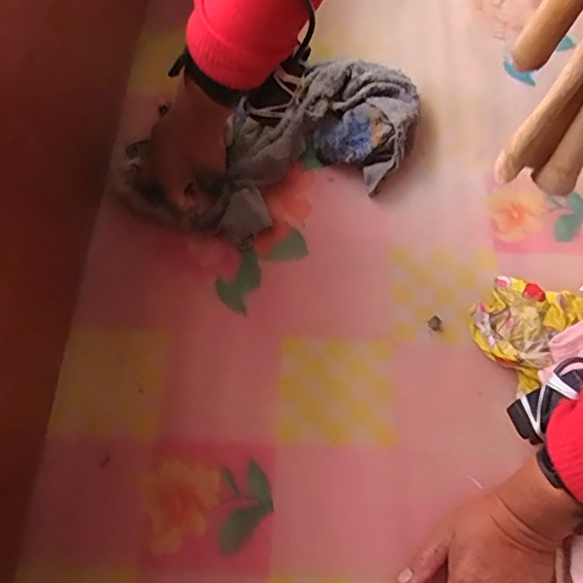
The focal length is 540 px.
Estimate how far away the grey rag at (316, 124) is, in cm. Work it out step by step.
Edge pixels: (129, 205), (419, 96)
Physical span ~ 34.8 cm
Span in the image = sqrt((419 - 129)**2 + (205 - 96)**2) = 310 px
Depth = focal length * physical span / span in the image = 540 * 34.8 / 310 = 60.6 cm
